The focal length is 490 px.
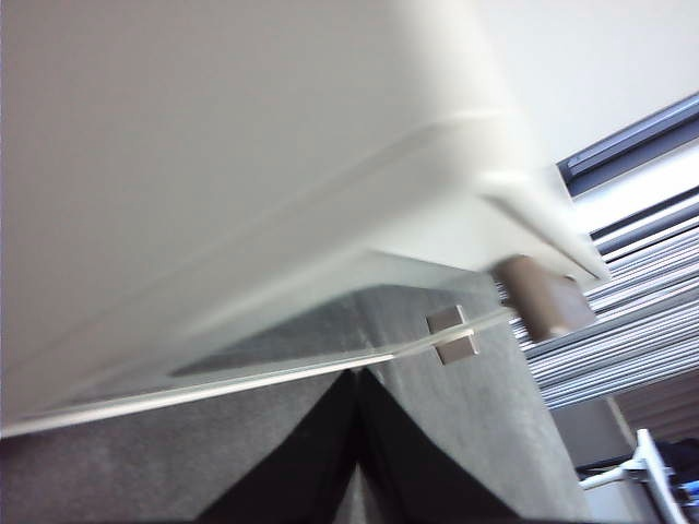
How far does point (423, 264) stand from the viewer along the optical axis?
126mm

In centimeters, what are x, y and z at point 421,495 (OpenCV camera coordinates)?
(0.9, 3.2, 6.9)

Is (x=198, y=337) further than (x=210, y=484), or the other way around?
(x=210, y=484)

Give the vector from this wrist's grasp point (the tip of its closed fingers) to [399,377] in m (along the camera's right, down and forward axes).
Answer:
(0.039, 0.083, 0.362)

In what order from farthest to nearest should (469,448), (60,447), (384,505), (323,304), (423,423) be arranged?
(469,448)
(423,423)
(60,447)
(323,304)
(384,505)

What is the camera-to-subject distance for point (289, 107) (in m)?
0.096

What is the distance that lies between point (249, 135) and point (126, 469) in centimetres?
18.9

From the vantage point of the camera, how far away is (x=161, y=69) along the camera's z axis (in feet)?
0.379

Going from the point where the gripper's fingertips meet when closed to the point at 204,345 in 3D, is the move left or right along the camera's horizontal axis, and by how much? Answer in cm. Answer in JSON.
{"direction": "left", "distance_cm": 4.0}

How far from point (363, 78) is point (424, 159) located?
2.0 centimetres

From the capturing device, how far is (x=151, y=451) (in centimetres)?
23.7

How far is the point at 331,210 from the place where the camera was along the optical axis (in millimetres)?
90

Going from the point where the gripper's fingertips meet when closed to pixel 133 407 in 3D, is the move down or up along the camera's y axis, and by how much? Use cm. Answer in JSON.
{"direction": "down", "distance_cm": 3.7}

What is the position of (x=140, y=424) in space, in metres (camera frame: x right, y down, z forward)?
(-0.104, 0.077, 0.237)

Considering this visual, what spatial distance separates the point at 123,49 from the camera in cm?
12.3

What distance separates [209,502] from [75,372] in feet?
0.525

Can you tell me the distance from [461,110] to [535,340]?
90 mm

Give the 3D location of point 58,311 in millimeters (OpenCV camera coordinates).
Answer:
(-76, 12, 126)

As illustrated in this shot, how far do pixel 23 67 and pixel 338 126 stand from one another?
114 millimetres

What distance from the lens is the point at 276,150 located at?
0.097 meters

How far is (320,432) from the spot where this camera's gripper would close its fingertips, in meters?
0.035

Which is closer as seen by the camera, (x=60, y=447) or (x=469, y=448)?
(x=60, y=447)

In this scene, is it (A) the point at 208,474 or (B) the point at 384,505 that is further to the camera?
(A) the point at 208,474

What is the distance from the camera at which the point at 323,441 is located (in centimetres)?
8.6

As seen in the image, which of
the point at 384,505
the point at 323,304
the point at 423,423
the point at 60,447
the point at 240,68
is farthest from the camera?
the point at 423,423

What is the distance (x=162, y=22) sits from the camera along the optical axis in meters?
0.117

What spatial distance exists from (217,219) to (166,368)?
0.207 ft
